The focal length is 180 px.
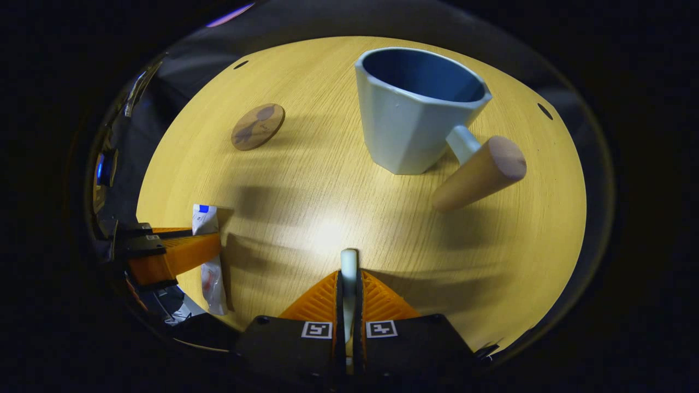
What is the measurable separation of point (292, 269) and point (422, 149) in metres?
0.148

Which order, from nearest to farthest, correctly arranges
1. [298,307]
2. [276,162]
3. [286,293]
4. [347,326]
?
[298,307], [347,326], [286,293], [276,162]

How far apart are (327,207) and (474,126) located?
0.185 m

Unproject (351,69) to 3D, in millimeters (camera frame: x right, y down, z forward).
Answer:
(3, -210, 179)

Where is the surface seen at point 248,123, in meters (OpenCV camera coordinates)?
(-0.130, -0.114, 0.178)

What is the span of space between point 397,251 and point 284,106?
221 mm

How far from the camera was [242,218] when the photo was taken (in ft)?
0.513

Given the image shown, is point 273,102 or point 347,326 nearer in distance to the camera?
point 347,326

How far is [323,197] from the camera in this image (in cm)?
14.9

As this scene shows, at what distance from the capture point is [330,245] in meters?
0.140

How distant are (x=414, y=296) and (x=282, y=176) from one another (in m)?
0.171

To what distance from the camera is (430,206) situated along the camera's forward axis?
0.134 metres

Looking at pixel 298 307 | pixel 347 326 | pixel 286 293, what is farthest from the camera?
pixel 286 293

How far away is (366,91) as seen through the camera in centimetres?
6.9

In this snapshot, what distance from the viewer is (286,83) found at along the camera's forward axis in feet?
0.620

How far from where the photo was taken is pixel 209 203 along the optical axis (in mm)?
168

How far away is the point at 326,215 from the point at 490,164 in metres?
0.124

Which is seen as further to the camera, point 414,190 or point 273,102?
point 273,102

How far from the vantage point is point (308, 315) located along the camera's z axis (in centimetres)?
7.3

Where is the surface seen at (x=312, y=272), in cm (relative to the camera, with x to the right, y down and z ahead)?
(-3.2, 6.9, 13.8)

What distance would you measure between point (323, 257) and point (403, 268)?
6.6 cm

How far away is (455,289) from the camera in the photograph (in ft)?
0.380

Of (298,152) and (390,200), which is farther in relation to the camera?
(298,152)
